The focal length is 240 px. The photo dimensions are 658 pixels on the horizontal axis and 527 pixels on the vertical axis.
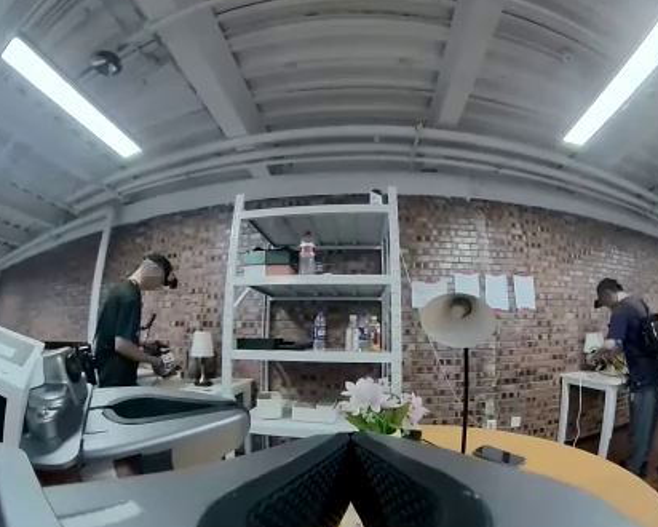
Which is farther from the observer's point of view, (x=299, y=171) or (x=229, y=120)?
(x=299, y=171)

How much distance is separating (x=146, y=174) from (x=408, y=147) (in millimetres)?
2579

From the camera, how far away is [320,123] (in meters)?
2.16

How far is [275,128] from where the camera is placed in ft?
7.24

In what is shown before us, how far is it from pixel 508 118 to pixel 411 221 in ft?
4.32

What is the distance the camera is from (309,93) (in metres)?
1.84

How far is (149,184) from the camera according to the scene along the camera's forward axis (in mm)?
2241

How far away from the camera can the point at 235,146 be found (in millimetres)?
1856

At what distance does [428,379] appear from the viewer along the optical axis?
1.60 meters

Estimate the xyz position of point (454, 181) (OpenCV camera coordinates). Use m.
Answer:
(1.139, -0.806, 2.085)

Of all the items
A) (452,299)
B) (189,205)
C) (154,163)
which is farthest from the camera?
(189,205)

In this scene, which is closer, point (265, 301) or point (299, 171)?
point (265, 301)

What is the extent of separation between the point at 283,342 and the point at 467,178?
2157 mm

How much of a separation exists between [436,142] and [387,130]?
1.519 ft

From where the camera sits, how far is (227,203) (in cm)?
232.8

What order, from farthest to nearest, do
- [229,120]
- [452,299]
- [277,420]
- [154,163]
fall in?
[154,163], [229,120], [277,420], [452,299]

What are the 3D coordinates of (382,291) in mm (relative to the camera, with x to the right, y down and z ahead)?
(377, 191, 1662)

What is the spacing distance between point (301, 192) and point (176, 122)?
1.36 m

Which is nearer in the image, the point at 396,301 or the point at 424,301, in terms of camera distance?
the point at 396,301

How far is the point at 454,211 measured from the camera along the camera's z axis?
1991mm

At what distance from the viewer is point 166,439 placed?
8.6cm

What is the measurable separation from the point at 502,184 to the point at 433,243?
1022 millimetres

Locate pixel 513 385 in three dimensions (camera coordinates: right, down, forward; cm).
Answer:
(151.4, 94.1, 146.5)
